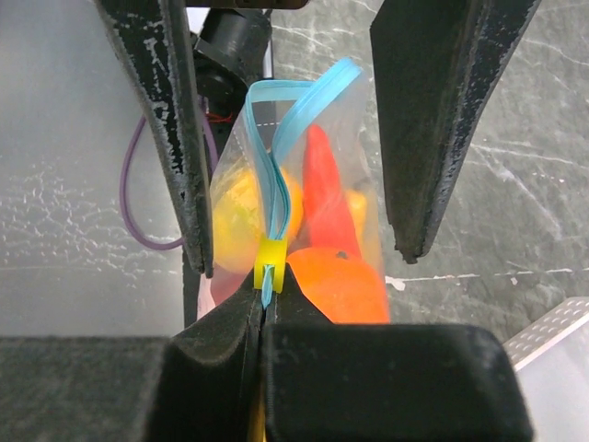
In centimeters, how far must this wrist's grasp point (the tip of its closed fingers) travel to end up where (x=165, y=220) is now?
36.3

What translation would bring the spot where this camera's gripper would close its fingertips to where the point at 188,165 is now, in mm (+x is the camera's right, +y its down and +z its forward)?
(-15, -30, -66)

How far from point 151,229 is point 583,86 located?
54.0 centimetres

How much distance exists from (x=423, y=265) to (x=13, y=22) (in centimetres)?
62.9

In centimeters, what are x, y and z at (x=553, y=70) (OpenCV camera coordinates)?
(30.8, -17.9, 47.3)

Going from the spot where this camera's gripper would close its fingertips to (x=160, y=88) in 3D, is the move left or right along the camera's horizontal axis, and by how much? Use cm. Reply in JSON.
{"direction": "left", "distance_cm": 1.7}

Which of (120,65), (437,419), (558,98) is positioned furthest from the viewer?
(120,65)

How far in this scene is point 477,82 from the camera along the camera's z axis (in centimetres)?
8.4

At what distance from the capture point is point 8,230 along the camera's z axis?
1.626 ft

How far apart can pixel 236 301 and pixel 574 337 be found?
1.532 feet

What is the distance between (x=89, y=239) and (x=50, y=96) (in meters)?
0.203

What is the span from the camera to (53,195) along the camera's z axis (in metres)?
0.497

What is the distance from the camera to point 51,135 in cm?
50.9

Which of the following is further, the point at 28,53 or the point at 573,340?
the point at 28,53

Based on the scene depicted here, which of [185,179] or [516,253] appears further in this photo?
[516,253]

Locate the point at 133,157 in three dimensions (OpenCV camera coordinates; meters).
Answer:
(-0.201, -0.080, 0.495)

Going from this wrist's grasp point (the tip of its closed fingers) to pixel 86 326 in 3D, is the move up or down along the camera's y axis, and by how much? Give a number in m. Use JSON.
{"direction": "down", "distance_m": 0.107}

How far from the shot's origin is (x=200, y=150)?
0.083 meters

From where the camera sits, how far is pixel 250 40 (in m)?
0.366

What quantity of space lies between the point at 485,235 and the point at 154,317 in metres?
0.392

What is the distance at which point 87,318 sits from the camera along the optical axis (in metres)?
0.471

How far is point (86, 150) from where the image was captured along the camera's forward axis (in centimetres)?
50.2

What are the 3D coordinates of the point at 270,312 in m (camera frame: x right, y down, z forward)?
(-0.006, 0.021, 0.093)

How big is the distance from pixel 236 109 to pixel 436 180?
0.399 m

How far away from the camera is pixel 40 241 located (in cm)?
49.0

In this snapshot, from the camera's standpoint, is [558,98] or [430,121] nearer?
[430,121]

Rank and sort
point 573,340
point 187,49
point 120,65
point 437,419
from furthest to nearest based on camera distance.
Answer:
1. point 120,65
2. point 573,340
3. point 187,49
4. point 437,419
